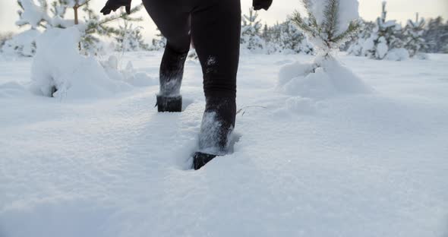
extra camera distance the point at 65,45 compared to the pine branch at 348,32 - 1.2 feet
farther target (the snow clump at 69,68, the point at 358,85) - The snow clump at 69,68
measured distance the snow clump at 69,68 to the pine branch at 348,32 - 7.4 feet
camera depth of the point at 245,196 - 3.3 feet
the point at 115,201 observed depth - 3.3 feet
